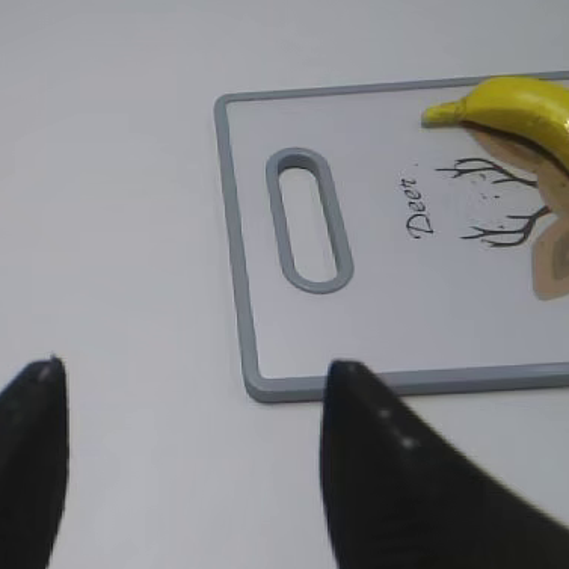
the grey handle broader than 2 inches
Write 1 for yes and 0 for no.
0

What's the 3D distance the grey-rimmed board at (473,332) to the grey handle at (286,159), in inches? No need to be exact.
6 inches

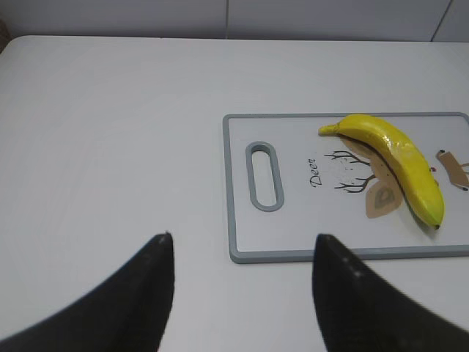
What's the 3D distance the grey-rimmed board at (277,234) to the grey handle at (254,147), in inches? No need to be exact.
5 inches

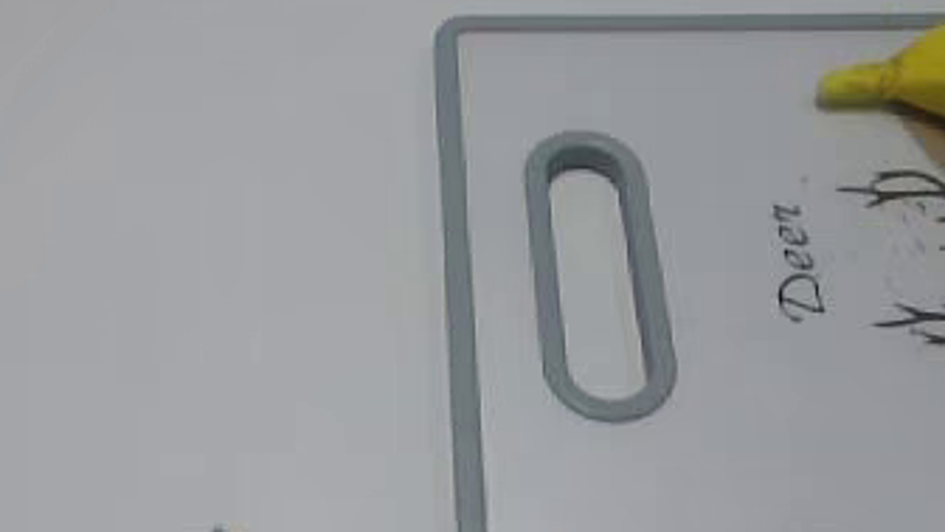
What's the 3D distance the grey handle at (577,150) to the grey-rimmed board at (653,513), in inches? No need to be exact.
5 inches

